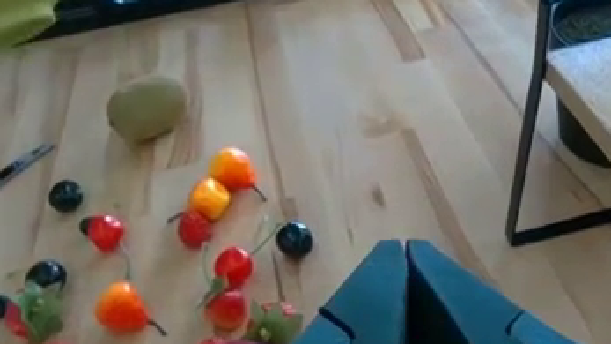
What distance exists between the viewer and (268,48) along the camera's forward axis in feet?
1.986

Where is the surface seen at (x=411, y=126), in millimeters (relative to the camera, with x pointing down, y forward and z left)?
(-38, 479, -89)

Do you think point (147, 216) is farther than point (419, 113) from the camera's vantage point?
No

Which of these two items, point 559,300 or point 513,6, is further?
point 513,6

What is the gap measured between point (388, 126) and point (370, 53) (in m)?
0.115

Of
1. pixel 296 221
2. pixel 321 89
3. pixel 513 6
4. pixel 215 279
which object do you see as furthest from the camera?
pixel 513 6

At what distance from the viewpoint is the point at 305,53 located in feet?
1.921

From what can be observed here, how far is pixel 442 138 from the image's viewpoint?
18.15 inches

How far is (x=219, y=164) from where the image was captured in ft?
1.465

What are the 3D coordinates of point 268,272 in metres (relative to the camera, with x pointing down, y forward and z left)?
(0.068, 0.393, 0.024)

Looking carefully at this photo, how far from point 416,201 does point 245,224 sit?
0.126 m

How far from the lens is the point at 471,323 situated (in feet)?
0.230

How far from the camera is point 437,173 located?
0.434 meters

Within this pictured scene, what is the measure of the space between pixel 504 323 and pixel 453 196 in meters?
0.355

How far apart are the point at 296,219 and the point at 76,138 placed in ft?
0.790

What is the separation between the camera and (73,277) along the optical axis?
41.9cm

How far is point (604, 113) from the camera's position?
23.9 centimetres
